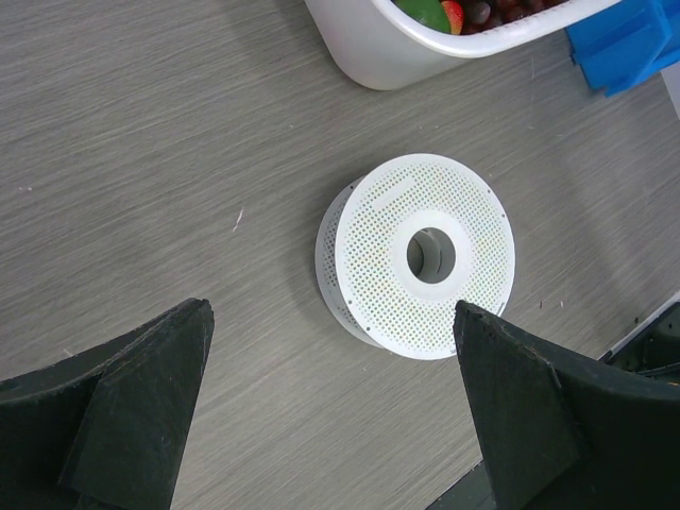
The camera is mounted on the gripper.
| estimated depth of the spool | 40.5 centimetres |
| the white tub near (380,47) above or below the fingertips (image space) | above |
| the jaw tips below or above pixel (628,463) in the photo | above |
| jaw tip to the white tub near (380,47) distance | 29.4 centimetres |
